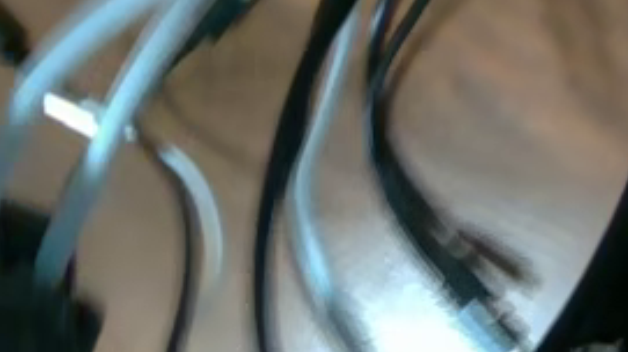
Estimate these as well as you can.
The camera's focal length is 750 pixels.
range to the spot at pixel (573,1) (centimeters) = 23.1
depth at the spot at pixel (269,91) (centimeters) = 28.7
distance from the spot at pixel (269,91) to the spot at pixel (170,119) (centimeters) = 4.9
the spot at pixel (499,167) depth (centimeters) = 24.5
estimated depth of the spot at pixel (170,119) (centimeters) = 31.1
range to the spot at pixel (473,160) (centimeters) = 25.0
